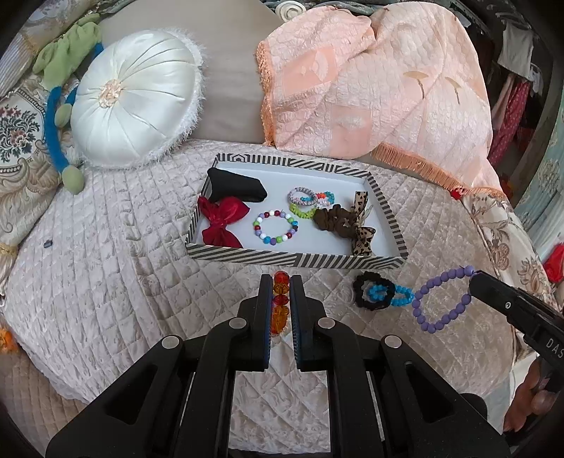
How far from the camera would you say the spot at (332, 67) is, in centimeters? 39.0 cm
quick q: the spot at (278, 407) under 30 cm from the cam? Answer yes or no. yes
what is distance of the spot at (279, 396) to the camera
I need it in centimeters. 18.7 cm
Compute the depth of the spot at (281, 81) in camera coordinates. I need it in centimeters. 40.6 cm
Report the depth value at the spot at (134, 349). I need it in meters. 0.189 m
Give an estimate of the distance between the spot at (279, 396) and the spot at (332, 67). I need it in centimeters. 60.9 cm
